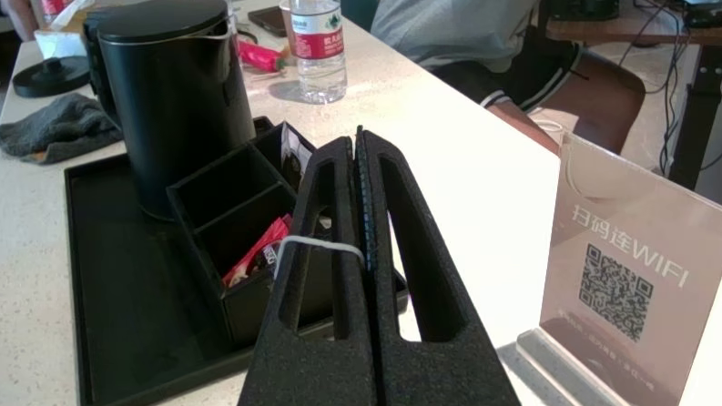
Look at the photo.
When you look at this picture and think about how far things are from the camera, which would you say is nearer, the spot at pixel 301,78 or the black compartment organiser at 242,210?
The black compartment organiser at 242,210.
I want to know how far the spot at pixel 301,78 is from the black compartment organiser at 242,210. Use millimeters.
About 356 millimeters.
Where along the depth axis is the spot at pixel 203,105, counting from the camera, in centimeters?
About 50.8 centimeters.
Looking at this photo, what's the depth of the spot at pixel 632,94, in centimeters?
About 134.1 centimeters.
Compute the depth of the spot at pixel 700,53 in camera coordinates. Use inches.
About 47.4 inches.
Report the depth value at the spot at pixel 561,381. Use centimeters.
About 39.1 centimeters.
